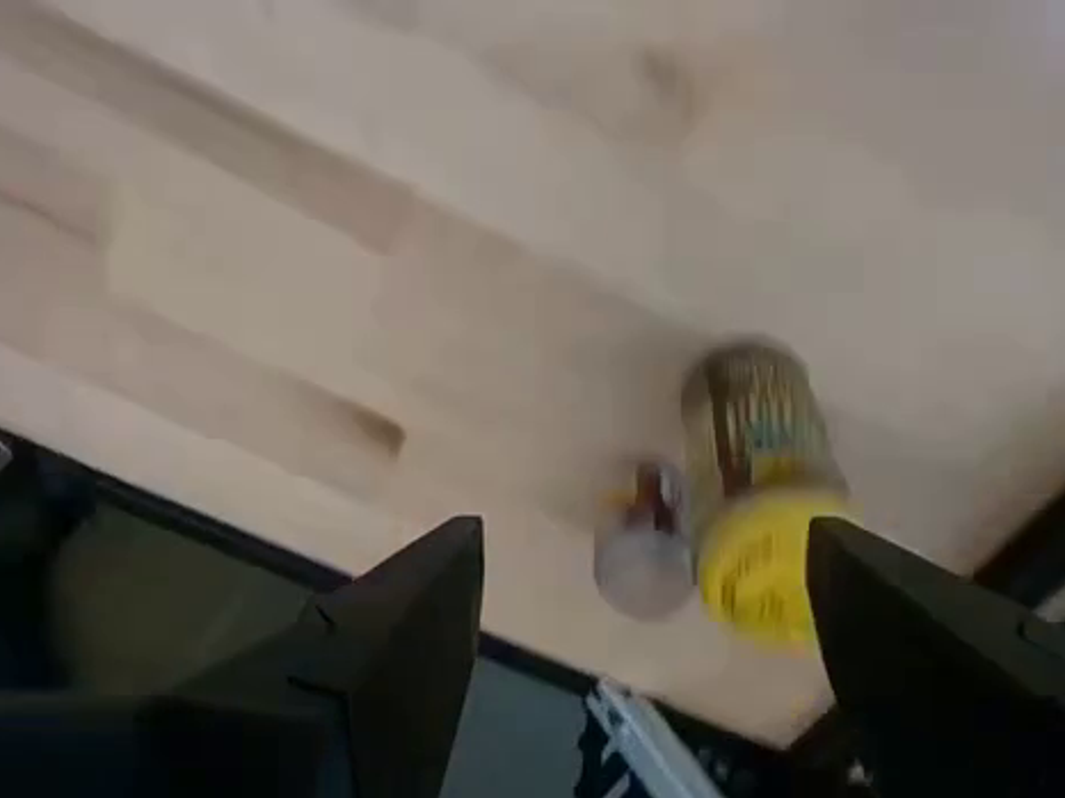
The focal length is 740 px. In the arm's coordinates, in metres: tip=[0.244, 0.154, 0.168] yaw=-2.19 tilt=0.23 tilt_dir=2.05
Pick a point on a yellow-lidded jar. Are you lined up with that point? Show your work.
Yellow-lidded jar: at (759, 492)
Going straight down, the gripper lands at: (659, 203)
Offset right in the image: about 0.032 m
Offset up in the image: about -0.051 m
Image right, in the arm's axes = (cos(yaw), sin(yaw)) = (cos(-2.19), sin(-2.19)) = (-0.580, -0.814)
Image up, in the arm's axes = (-sin(yaw), cos(yaw)) = (0.814, -0.580)
Move = offset right * image right + offset up * image up = 0.032 * (-0.580, -0.814) + (-0.051) * (0.814, -0.580) = (-0.060, 0.004) m
Goal = tip + move = (0.244, 0.154) + (-0.060, 0.004) = (0.184, 0.158) m
Distance to move = sqrt((-0.060)^2 + 0.004^2) = 0.060 m
Lined up (within 0.02 m)? 0.060 >= 0.02, so no
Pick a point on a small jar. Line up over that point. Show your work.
Small jar: at (643, 540)
Going straight down, the gripper lands at: (659, 203)
Offset right in the image: about 0.002 m
Offset up in the image: about -0.113 m
Image right, in the arm's axes = (cos(yaw), sin(yaw)) = (cos(-2.19), sin(-2.19)) = (-0.580, -0.814)
Image up, in the arm's axes = (-sin(yaw), cos(yaw)) = (0.814, -0.580)
Move = offset right * image right + offset up * image up = 0.002 * (-0.580, -0.814) + (-0.113) * (0.814, -0.580) = (-0.093, 0.064) m
Goal = tip + move = (0.244, 0.154) + (-0.093, 0.064) = (0.151, 0.218) m
Distance to move = sqrt((-0.093)^2 + 0.064^2) = 0.113 m
Lined up before moving (within 0.02 m)? 0.113 >= 0.02, so no
